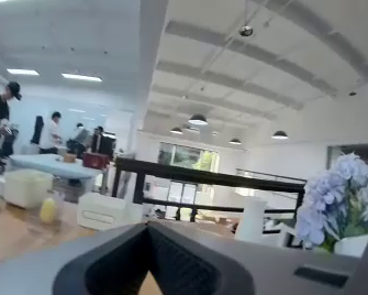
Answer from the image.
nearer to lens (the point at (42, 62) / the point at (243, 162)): the point at (42, 62)
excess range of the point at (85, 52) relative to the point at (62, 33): 3.4 ft
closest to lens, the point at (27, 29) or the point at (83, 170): the point at (83, 170)
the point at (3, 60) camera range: 10.3 ft
